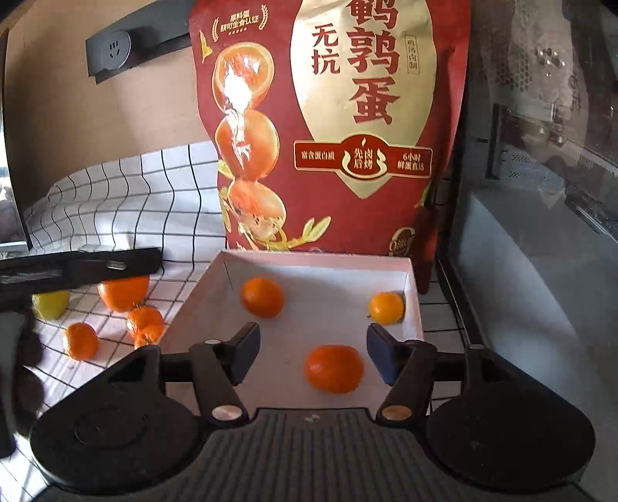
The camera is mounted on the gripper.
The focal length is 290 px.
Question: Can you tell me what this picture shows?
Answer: A black robot gripper faces a pale open box with orange round fruits in it, with more fruits on a checked cloth to the left and a large red food packet with Chinese writing standing behind.

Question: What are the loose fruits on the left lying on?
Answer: They are on a white cloth with a black grid pattern.

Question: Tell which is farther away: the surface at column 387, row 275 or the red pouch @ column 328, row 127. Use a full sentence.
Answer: Of the two, the surface at column 387, row 275 and the red pouch @ column 328, row 127, the farther is the surface at column 387, row 275.

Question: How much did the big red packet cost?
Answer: I can't tell its price from the photo.

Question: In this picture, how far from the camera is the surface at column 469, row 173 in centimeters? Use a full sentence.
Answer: Along the camera's viewing axis, the surface at column 469, row 173 is 25.5 cm out.

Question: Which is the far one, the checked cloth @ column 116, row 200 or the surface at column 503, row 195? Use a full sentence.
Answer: Between the surface at column 503, row 195 and the checked cloth @ column 116, row 200, the one that lies farther from the camera is the checked cloth @ column 116, row 200.

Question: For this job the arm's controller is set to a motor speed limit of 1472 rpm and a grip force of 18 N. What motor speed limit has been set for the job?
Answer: 1472 rpm

